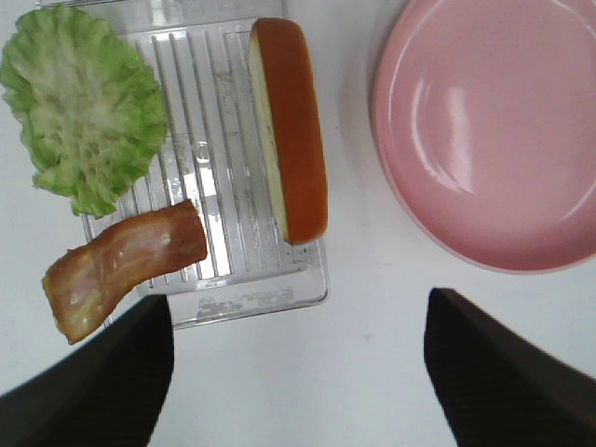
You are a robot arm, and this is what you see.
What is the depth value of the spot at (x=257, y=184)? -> 31.3 centimetres
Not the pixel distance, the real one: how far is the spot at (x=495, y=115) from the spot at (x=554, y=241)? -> 9.7 centimetres
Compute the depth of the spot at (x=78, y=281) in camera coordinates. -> 24.1 centimetres
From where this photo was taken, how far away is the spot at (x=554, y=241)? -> 32.4 centimetres
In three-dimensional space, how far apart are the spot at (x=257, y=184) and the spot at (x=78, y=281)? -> 12.5 centimetres
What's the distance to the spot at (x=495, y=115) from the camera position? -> 32.1 centimetres
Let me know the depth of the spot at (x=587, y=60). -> 32.1 centimetres
